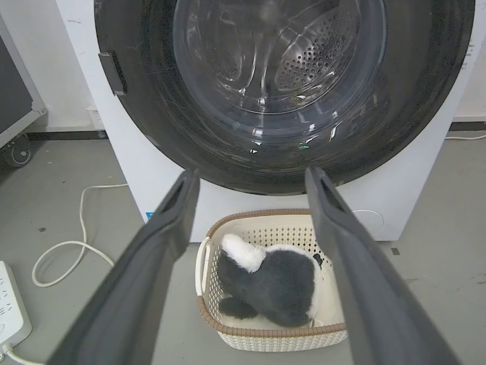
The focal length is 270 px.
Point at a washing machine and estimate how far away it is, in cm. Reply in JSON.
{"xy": [268, 72], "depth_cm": 44.3}
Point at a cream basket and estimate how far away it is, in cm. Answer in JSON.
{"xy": [273, 226], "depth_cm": 58.7}
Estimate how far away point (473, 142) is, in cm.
100.9
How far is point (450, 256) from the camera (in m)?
0.641
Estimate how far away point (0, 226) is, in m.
0.791
